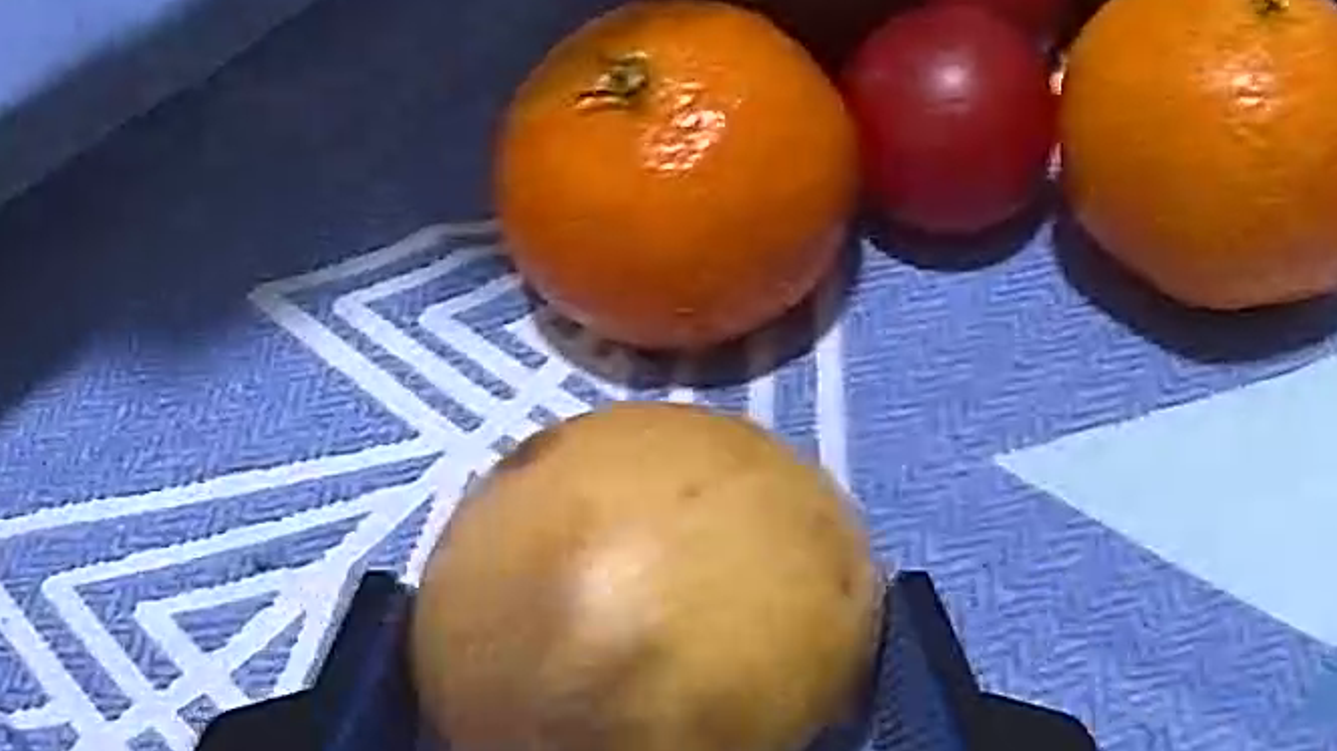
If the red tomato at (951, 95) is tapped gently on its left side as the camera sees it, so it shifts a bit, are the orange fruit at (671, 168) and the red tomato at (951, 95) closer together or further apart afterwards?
further apart

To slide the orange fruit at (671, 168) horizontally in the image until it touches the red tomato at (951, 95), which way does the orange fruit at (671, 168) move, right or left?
right

